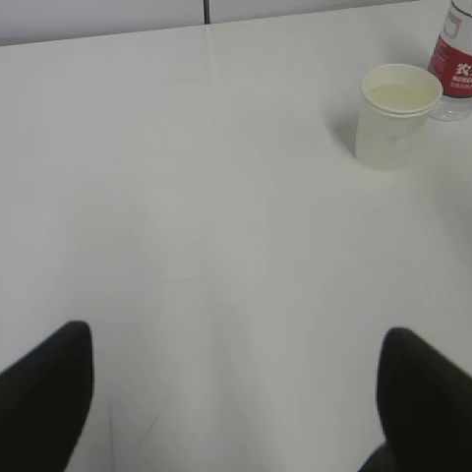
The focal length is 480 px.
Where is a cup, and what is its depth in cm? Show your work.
Location: (396, 116)
Endpoints: (390, 168), (404, 64)
Size in pixels = sqrt((404 - 390)**2 + (168 - 64)**2) = 105 px
Actual size ~ 9.6 cm
Distance from the camera = focal length * actual size / size in pixels = 480 * 9.6 / 105 = 43.9 cm
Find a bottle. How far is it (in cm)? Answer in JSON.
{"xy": [469, 54], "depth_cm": 45.1}
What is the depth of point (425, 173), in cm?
47.6
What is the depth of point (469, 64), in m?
0.457
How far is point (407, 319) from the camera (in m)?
0.374
